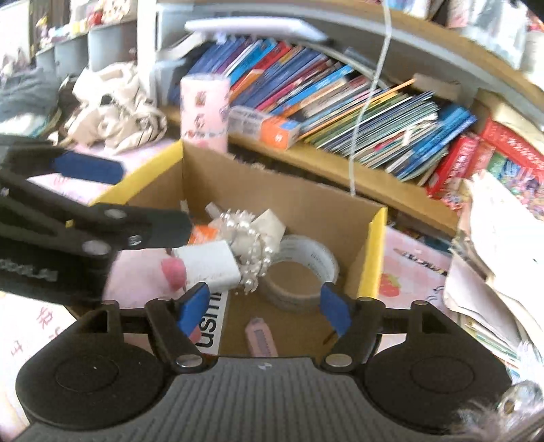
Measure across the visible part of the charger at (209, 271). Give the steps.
Real size ≈ 4.5 cm
Edges: (202, 244), (215, 292)
Size in the image = √((215 − 202)² + (292 − 244)²) = 50 px
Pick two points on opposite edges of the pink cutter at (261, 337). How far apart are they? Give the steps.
Real size ≈ 2.5 cm
Edges: (246, 341), (272, 335)
Size in the image = √((272 − 246)² + (341 − 335)²) = 27 px
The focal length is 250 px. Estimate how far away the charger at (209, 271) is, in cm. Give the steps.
Depth = focal length × real size ÷ size in the image = 250 × 4.5 ÷ 50 = 22.5 cm
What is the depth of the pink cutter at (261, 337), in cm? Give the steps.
Depth = focal length × real size ÷ size in the image = 250 × 2.5 ÷ 27 = 23.1 cm
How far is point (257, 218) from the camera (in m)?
0.29
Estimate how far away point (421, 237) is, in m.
0.40
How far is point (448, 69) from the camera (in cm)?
33.3
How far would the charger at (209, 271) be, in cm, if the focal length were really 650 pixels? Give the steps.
Depth = focal length × real size ÷ size in the image = 650 × 4.5 ÷ 50 = 58.5 cm
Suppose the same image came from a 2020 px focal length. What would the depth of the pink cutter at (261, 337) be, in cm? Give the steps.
Depth = focal length × real size ÷ size in the image = 2020 × 2.5 ÷ 27 = 187.0 cm
